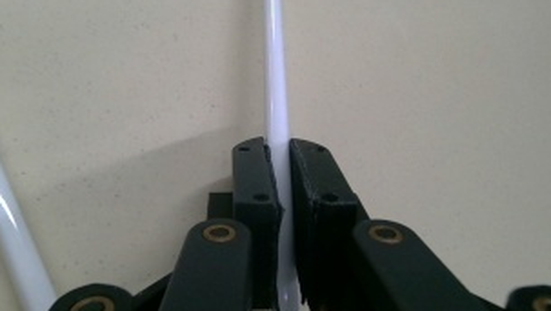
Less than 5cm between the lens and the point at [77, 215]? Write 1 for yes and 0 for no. 0
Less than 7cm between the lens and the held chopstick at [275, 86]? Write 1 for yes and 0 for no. 0
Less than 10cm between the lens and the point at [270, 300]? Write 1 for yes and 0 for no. 1
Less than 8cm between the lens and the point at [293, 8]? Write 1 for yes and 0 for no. 0
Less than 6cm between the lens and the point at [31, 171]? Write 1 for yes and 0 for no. 0
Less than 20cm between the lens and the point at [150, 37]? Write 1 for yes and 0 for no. 1
